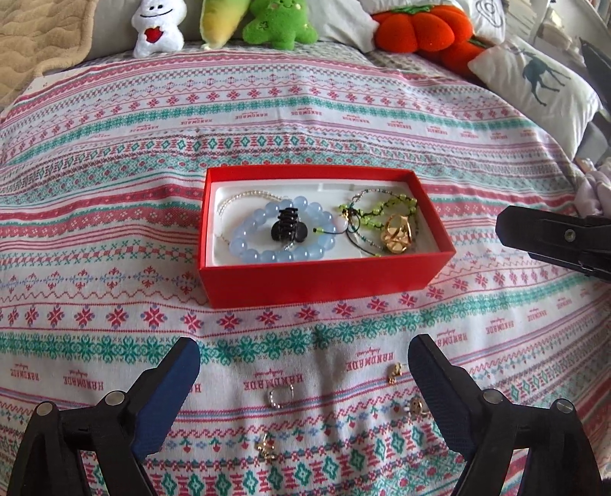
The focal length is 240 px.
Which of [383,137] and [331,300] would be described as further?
[383,137]

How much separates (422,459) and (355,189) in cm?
22.6

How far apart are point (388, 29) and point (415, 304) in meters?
0.78

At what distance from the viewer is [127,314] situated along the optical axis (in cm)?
16.7

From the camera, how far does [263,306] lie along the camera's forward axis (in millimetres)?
212

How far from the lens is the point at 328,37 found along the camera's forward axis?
58.8 cm

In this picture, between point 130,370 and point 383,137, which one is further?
point 383,137

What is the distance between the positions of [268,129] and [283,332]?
9.49 inches

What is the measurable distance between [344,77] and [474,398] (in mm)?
464

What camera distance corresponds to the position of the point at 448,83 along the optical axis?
1.354 feet

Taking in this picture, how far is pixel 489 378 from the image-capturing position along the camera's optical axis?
0.629 ft

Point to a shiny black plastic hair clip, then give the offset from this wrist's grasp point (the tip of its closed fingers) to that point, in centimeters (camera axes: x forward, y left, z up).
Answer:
(288, 225), offset (5.8, 1.1, 5.5)

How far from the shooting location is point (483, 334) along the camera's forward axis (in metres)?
0.21

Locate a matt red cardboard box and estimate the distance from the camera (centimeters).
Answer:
[321,281], 18.9 centimeters

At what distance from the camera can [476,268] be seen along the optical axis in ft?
0.82

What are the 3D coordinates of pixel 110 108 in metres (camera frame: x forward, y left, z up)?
(0.298, 0.287, 0.219)

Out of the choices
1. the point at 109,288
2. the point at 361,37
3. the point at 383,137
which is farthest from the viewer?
the point at 361,37

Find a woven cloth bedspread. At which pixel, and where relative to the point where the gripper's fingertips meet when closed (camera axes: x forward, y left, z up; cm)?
(306,115), offset (20.7, -0.1, 22.1)

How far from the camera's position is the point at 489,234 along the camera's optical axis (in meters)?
0.28

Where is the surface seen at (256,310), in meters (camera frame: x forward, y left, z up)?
(0.208, 0.037, -0.041)
